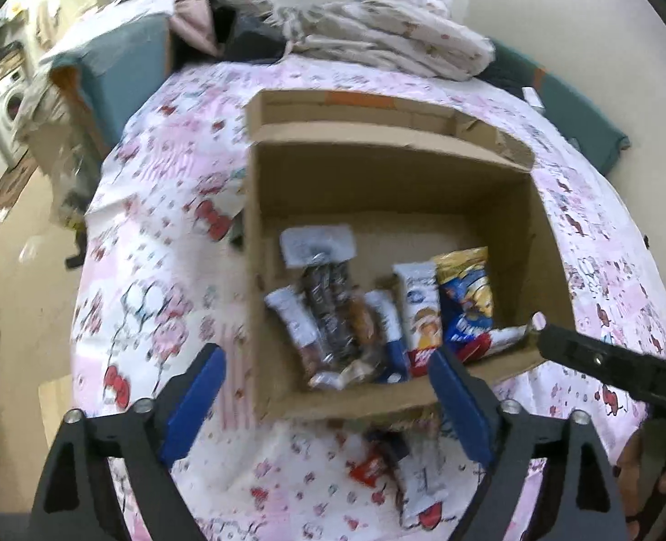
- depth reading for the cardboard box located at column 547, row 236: 22.0 cm
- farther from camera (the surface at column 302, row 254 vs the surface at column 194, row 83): the surface at column 194, row 83
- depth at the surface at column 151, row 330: 22.3 cm
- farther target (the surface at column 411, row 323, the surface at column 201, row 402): the surface at column 411, row 323
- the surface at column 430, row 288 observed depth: 24.8 cm
